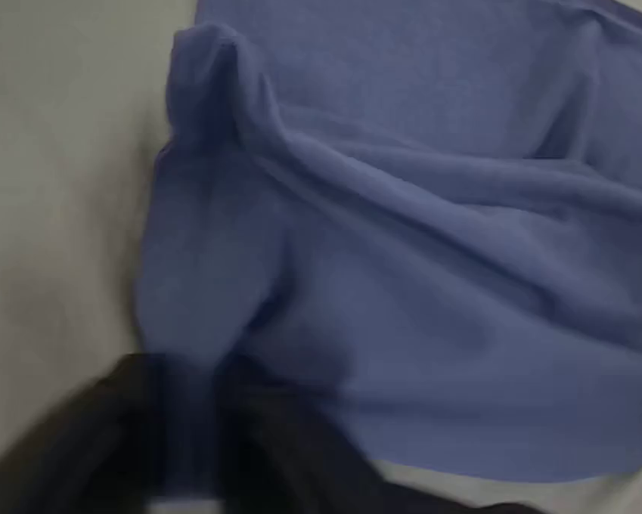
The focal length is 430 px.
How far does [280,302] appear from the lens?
0.540 ft

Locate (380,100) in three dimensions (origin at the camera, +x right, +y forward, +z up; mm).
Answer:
(31, 199, 73)

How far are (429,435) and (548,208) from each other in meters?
0.138

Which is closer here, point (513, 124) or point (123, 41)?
point (123, 41)

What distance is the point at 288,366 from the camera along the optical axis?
15.5 cm

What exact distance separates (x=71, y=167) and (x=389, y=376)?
144 mm

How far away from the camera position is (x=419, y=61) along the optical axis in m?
0.219

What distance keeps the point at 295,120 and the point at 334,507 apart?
0.485ft

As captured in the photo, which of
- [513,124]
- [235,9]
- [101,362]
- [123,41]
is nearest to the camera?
[101,362]

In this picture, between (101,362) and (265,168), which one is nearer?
(101,362)

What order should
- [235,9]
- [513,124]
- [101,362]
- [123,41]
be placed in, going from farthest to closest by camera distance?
[513,124] → [235,9] → [123,41] → [101,362]

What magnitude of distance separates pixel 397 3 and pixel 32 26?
19.5cm

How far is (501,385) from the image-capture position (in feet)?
0.599

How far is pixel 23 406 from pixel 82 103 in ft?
0.370

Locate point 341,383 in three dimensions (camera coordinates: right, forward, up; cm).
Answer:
(0.9, 16.0, -4.7)

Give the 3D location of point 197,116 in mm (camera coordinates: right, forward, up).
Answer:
(-44, 145, 51)

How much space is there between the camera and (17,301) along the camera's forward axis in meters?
0.110

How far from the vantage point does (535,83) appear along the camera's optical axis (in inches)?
10.29

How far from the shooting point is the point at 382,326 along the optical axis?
177 millimetres

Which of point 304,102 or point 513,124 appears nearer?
point 304,102

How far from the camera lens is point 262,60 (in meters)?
0.168

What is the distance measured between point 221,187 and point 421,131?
109mm

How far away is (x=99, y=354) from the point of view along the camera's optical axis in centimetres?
11.4
